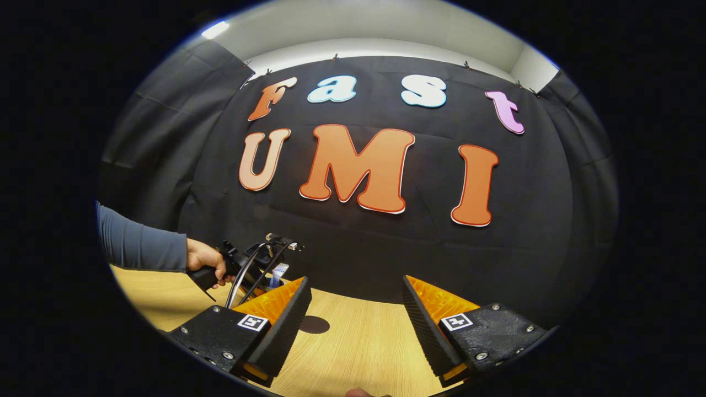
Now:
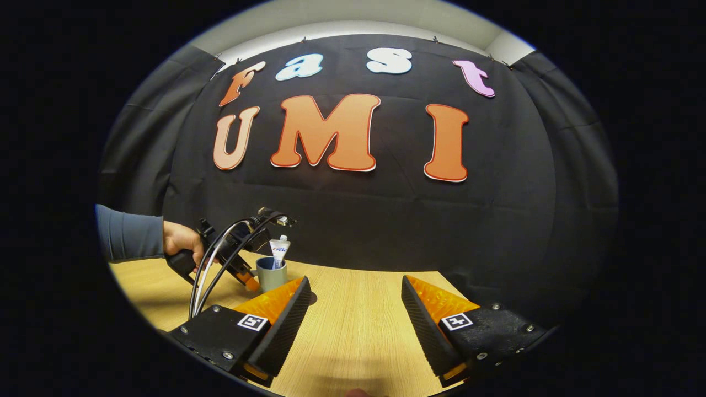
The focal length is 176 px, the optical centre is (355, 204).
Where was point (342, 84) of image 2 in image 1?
[376, 114]
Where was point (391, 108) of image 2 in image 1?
[425, 147]
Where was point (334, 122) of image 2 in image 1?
[367, 159]
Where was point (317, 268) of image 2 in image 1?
[335, 296]
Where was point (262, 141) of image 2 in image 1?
[292, 168]
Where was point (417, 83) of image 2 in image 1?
[450, 119]
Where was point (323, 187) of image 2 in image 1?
[350, 224]
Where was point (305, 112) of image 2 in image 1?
[338, 143]
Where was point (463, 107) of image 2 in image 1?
[494, 147]
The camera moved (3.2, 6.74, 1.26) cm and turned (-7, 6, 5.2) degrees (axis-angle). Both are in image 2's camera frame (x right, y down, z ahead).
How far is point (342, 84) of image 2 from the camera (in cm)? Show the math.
Match in image 1: (376, 114)
Lens distortion: too large to triangulate
Depth by eye ≈ 49.4 cm
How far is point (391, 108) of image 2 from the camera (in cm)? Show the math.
Match in image 1: (425, 147)
Lens distortion: too large to triangulate
Depth by eye ≈ 48.3 cm
